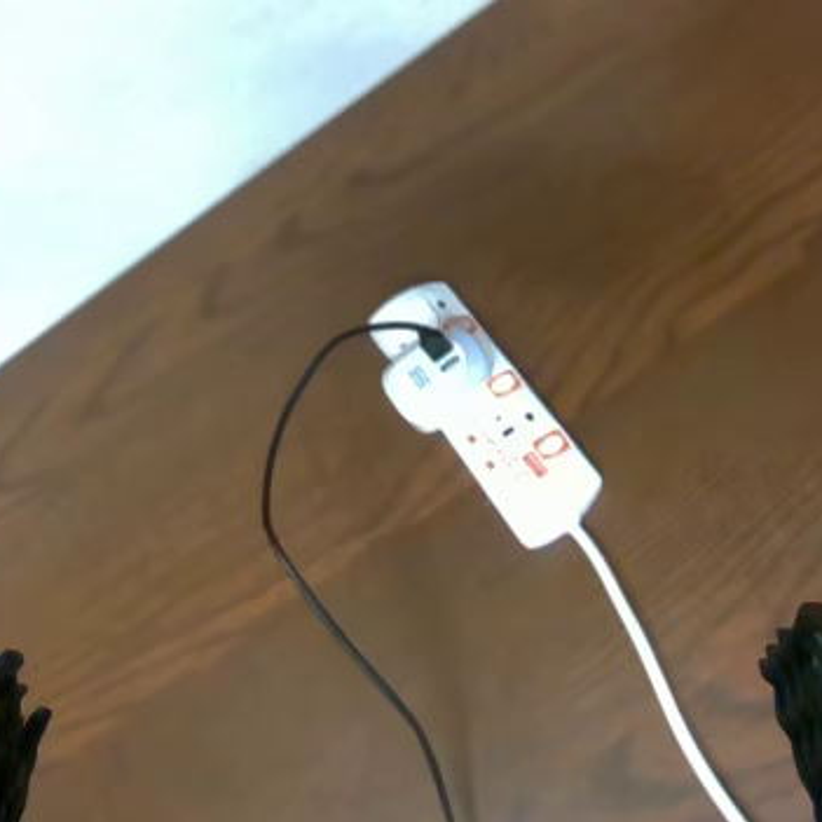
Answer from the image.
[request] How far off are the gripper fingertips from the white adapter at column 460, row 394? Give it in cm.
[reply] 41.1 centimetres from the fingertips.
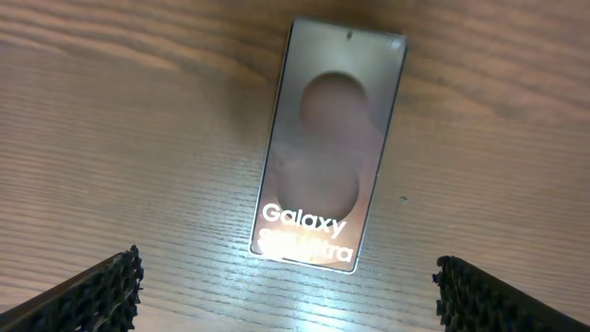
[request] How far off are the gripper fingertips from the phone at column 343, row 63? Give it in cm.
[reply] 14.2 centimetres from the fingertips.
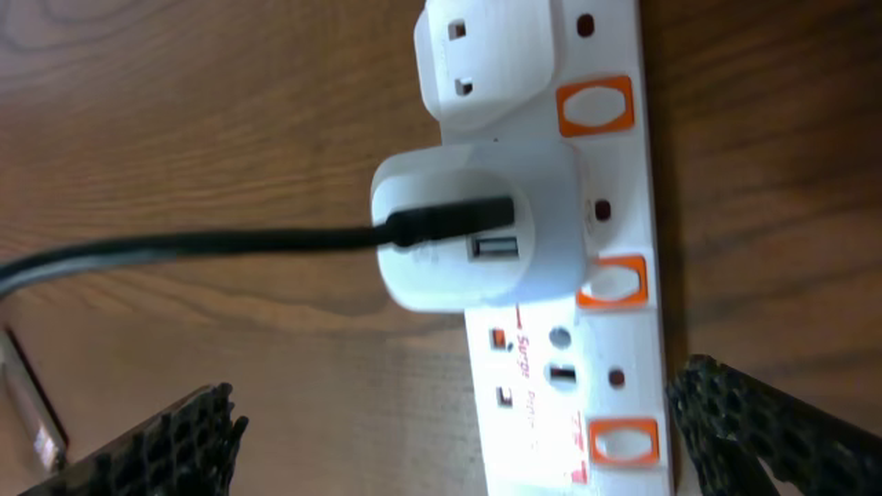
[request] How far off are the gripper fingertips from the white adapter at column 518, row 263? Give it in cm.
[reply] 4.3 centimetres from the fingertips.
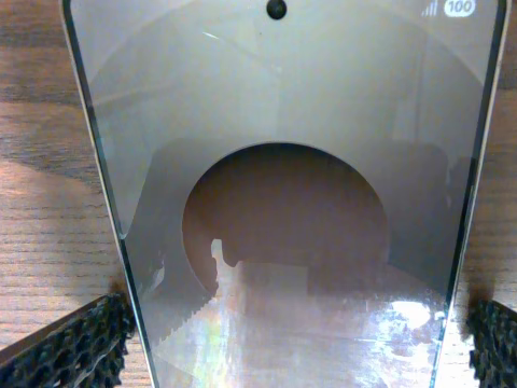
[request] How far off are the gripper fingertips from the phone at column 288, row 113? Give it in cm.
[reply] 5.6 centimetres from the fingertips.
